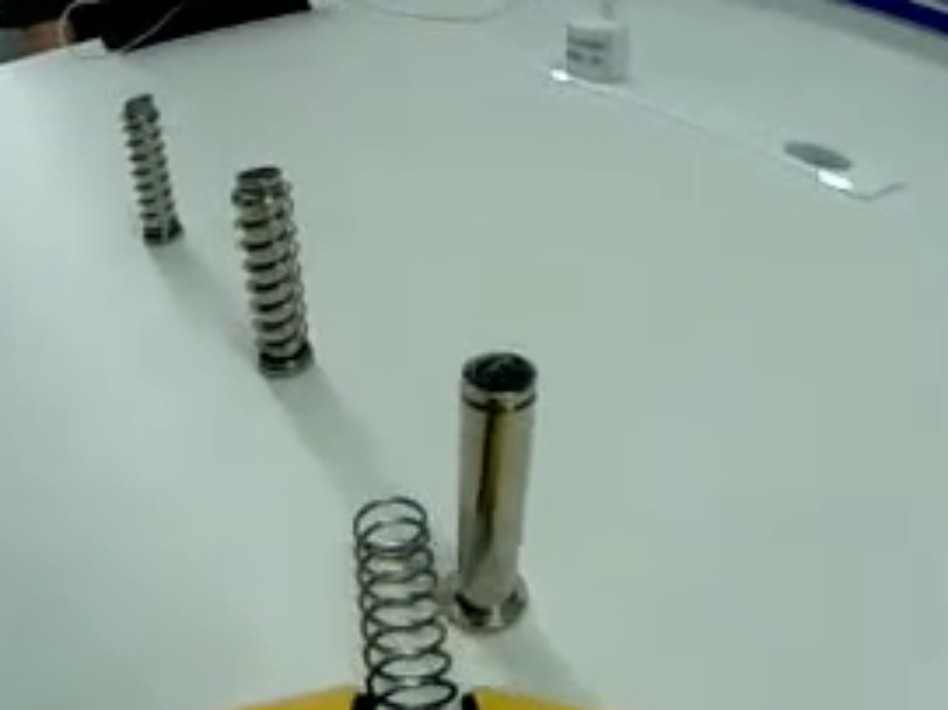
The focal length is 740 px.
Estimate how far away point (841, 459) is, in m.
0.169
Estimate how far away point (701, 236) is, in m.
0.272
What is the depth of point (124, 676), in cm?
12.4
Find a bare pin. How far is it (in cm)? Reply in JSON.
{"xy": [494, 491], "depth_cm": 11.6}
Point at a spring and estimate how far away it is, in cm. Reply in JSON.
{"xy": [400, 624], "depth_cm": 13.4}
